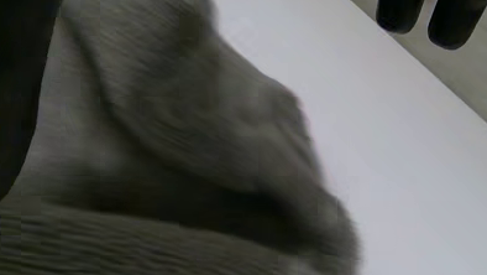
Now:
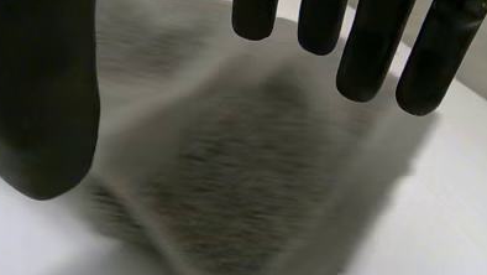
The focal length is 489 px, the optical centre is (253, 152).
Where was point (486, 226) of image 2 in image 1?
out of view
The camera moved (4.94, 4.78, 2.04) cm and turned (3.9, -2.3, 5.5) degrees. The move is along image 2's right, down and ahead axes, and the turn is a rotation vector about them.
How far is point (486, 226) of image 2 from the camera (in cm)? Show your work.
Match in image 1: out of view, so can't triangulate
Estimated depth ≈ 39.9 cm
